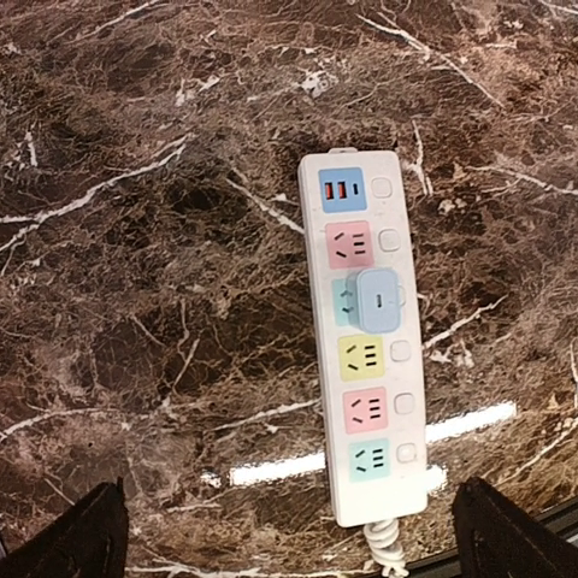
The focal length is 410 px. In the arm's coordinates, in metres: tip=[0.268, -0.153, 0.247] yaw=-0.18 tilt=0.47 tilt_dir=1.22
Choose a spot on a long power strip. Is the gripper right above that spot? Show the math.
Long power strip: pixel (353, 201)
Where the gripper would land: (267, 370)
Offset right in the image ~ 0.065 m
Offset up in the image ~ 0.128 m
Image right, in the arm's axes = (cos(yaw), sin(yaw)) = (cos(-0.18), sin(-0.18)) = (0.984, -0.179)
Image up, in the arm's axes = (-sin(yaw), cos(yaw)) = (0.179, 0.984)
Move = offset right * image right + offset up * image up = 0.065 * (0.984, -0.179) + 0.128 * (0.179, 0.984) = (0.087, 0.114) m
New position = tip + move = (0.268, -0.153) + (0.087, 0.114) = (0.355, -0.039) m
Length of the move = sqrt(0.087**2 + 0.114**2) = 0.143 m
Lined up (within 0.02 m)? 0.143 >= 0.02, so no
